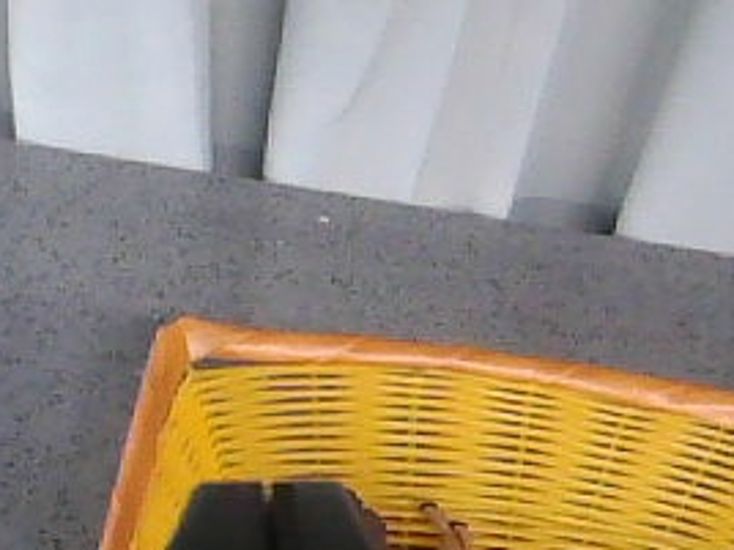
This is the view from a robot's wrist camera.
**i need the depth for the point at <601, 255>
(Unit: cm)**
65.0 cm.

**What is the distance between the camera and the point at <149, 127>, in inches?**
25.9 in.

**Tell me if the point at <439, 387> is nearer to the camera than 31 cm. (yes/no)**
No.

